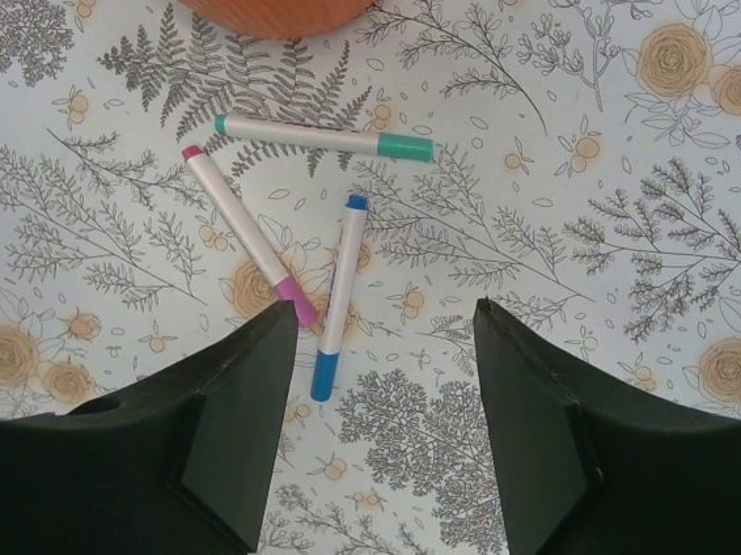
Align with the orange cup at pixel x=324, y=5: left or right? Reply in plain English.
From what I can see, left.
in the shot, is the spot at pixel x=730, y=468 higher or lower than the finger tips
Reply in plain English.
In the shot, the spot at pixel x=730, y=468 appears lower than the finger tips.
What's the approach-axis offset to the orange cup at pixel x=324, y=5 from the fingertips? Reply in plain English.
Roughly 14.6 cm.
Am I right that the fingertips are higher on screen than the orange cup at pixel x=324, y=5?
No.
